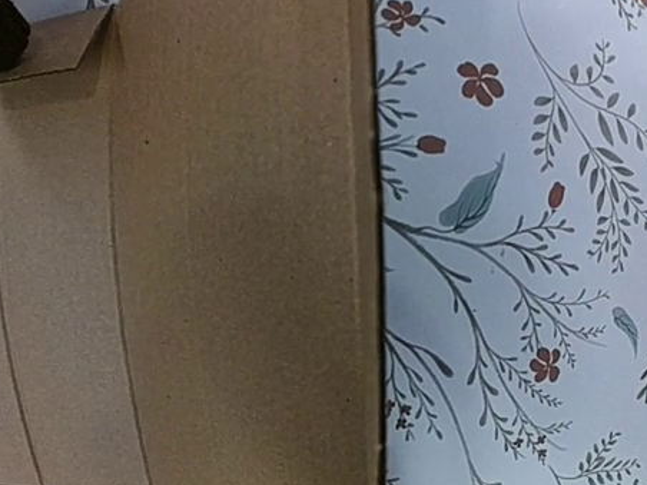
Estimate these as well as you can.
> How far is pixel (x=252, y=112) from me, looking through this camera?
Somewhere near 11.4 cm.
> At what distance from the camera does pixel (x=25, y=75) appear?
Looks like 12.7 cm.
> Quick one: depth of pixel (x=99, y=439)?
It's about 15.2 cm away.
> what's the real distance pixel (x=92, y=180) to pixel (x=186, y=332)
About 6.0 cm.
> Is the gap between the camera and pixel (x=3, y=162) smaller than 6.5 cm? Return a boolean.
False
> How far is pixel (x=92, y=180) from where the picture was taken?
The camera is 14.8 cm from pixel (x=92, y=180).
